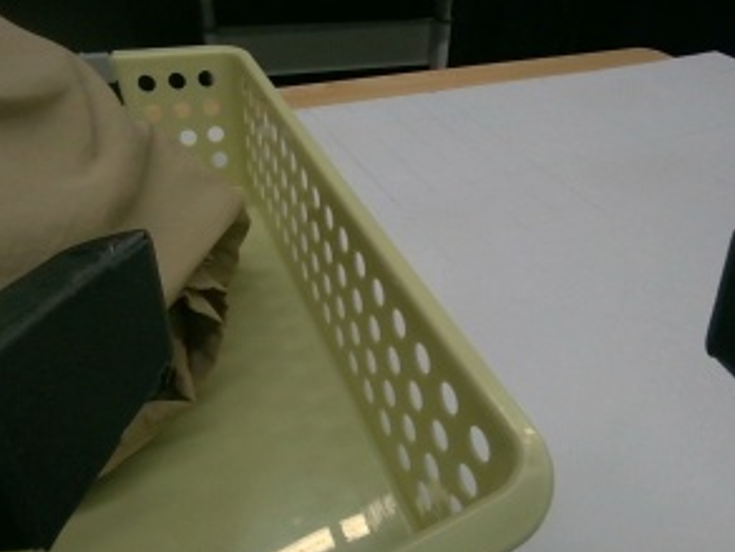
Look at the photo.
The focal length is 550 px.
please estimate depth for the spot at [49, 233]
(Unit: cm)
About 13.4cm.

In the actual world, the spot at [129, 404] is how far from the spot at [117, 520] (cm)?
About 13.5cm.

Which sits in front relative to the camera, the spot at [625, 86] or the spot at [46, 177]?
The spot at [46, 177].

How far away from the viewer does the spot at [129, 404] sit (cm)?
About 7.6cm.

What's the camera's distance to the spot at [117, 520] (cm)?
About 18.5cm.

The spot at [99, 16] is how far from the camera (cm)?
About 143.6cm.

